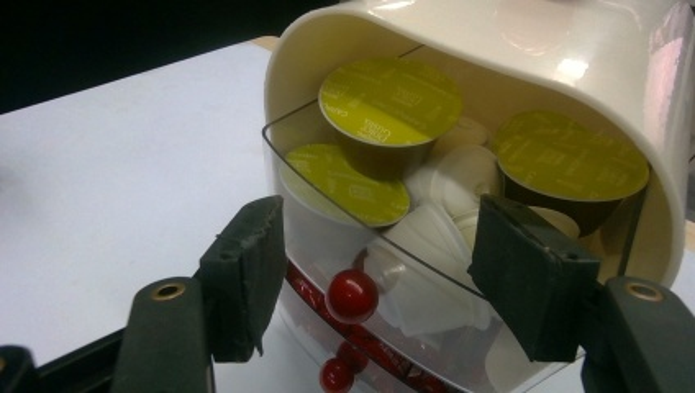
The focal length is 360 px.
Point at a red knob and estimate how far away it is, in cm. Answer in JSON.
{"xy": [353, 295], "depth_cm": 9.2}
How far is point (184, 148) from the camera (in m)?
0.368
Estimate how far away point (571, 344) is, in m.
0.068
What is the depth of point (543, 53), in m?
0.078
